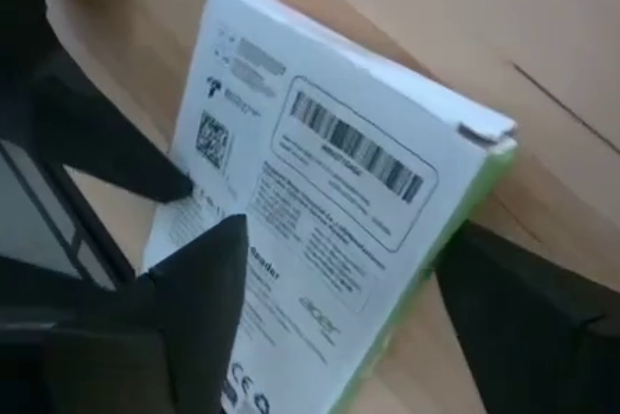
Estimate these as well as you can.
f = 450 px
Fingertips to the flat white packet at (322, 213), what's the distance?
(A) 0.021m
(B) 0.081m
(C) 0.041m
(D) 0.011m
D
